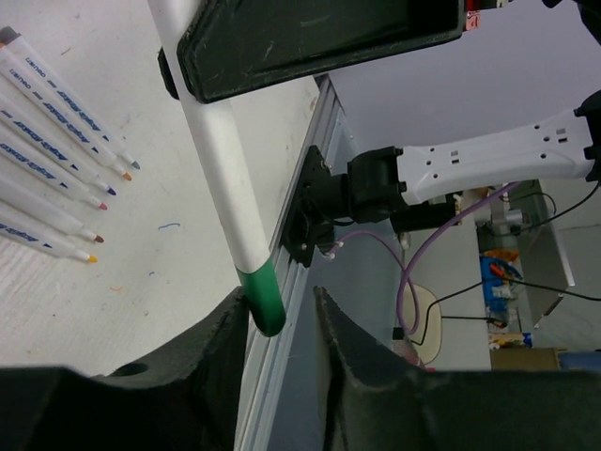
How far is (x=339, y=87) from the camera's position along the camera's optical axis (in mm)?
721

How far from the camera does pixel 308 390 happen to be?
0.48m

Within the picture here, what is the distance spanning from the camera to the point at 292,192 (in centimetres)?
52.2

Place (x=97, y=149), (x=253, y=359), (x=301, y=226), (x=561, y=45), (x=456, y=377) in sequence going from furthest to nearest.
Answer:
(x=561, y=45), (x=301, y=226), (x=253, y=359), (x=97, y=149), (x=456, y=377)

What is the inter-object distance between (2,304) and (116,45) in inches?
8.25

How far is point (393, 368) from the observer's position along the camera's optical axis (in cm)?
7.1

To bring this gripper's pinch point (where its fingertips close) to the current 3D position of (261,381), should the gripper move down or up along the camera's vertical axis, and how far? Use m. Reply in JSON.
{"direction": "down", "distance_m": 0.141}

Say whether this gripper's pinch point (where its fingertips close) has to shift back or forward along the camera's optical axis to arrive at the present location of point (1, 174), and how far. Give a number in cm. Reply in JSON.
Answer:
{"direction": "forward", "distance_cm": 5.3}

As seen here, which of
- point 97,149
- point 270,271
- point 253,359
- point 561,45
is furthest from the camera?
point 561,45

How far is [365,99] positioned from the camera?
2.386ft

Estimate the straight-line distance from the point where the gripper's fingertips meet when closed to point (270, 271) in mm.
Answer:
25

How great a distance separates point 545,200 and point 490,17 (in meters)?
0.45

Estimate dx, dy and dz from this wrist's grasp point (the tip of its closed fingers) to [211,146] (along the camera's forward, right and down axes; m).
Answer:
(-0.051, -0.017, -0.046)

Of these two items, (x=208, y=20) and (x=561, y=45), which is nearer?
(x=208, y=20)

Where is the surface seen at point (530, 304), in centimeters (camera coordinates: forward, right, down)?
(84.1, 51.9, 17.7)

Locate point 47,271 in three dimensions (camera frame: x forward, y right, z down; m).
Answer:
(0.223, -0.160, 0.026)

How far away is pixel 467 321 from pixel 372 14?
289.6 cm

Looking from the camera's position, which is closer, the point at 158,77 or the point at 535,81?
the point at 158,77

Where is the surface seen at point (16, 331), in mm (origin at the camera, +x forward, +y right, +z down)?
(204, -164, 58)

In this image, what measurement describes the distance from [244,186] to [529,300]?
3.063 ft

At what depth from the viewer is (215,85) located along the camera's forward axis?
88 mm

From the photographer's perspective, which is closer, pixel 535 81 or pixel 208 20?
pixel 208 20

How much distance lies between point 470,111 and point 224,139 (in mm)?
717

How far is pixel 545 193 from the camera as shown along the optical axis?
0.84 meters

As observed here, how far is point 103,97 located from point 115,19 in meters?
0.07

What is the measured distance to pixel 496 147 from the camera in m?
0.41

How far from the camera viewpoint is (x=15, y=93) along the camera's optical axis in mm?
221
